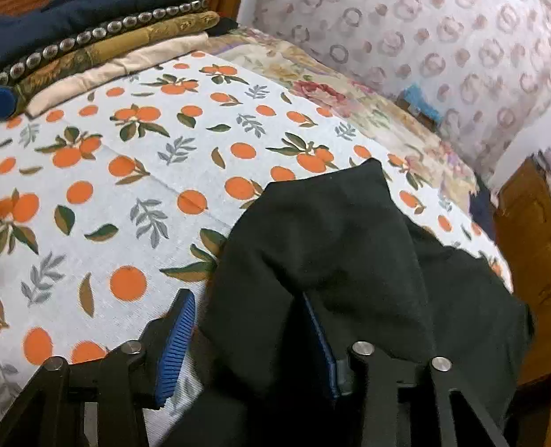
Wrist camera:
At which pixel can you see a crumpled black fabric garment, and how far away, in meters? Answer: (343,251), 0.12 m
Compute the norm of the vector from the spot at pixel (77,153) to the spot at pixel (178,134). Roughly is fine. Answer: 0.09 m
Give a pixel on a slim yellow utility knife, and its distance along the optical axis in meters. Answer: I'd need a view that shows the slim yellow utility knife, and this one doesn't.
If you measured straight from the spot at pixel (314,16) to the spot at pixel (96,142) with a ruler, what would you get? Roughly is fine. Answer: 2.05 m
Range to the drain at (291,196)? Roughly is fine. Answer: I don't see the drain anywhere in the frame.
